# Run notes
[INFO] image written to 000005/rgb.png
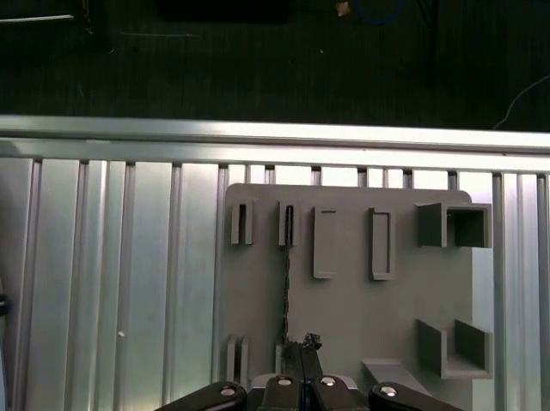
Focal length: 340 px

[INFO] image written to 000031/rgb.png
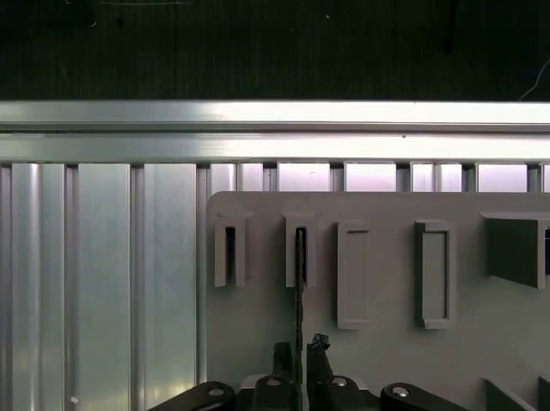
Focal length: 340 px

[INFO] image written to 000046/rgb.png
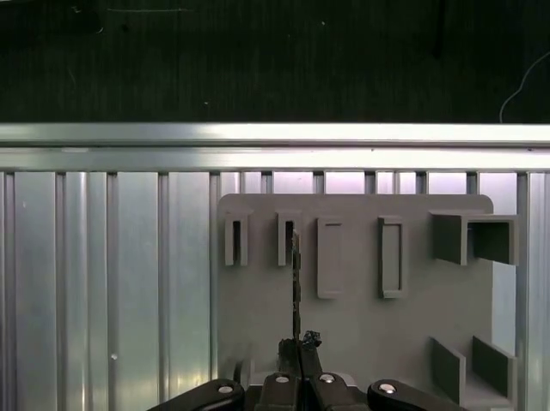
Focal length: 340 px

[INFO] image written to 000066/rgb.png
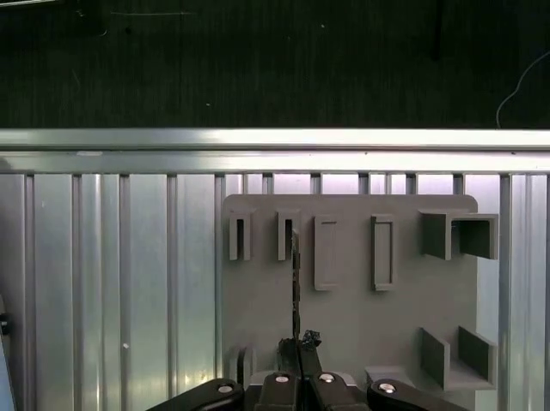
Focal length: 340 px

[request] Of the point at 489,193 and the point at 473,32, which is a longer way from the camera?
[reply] the point at 473,32
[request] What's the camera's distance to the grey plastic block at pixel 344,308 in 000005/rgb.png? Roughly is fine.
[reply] 28 centimetres
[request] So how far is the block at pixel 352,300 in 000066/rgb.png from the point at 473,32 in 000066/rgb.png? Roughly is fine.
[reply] 119 centimetres
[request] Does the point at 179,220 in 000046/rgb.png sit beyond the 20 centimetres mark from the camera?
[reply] yes
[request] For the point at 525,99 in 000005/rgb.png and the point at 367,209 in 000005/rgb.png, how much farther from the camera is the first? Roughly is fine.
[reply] 86 centimetres
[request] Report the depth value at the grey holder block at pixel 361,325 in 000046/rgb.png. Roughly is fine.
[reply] 25 centimetres
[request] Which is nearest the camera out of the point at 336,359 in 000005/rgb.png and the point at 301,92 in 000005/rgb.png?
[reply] the point at 336,359 in 000005/rgb.png
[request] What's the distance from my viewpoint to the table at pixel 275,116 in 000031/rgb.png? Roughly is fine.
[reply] 20 centimetres
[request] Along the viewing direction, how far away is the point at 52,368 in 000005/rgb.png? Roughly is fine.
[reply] 28 centimetres
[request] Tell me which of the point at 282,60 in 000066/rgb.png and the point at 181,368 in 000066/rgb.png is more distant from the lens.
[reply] the point at 282,60 in 000066/rgb.png
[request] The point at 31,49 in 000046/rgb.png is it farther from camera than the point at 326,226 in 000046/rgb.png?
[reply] yes
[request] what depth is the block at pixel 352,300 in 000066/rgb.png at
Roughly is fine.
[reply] 27 centimetres
